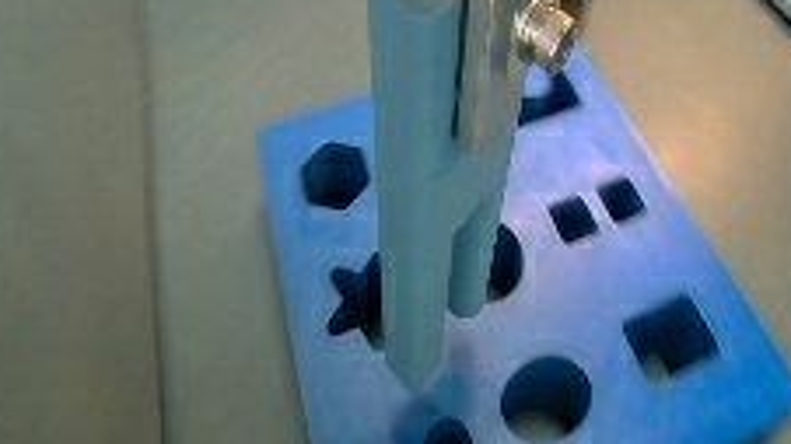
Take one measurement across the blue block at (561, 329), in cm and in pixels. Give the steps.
True size ≈ 23.1 cm
Endpoints: (301, 386), (739, 291)
Size in the image = √((739 − 301)² + (386 − 291)²) = 448 px
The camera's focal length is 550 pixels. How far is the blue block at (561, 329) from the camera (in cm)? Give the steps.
Distance = focal length × true size ÷ size in the image = 550 × 23.1 ÷ 448 = 28.4 cm
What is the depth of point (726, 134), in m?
0.414
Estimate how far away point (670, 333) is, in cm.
30.9
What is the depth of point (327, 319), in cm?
28.2
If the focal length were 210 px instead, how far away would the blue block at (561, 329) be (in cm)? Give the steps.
Distance = focal length × true size ÷ size in the image = 210 × 23.1 ÷ 448 = 10.8 cm
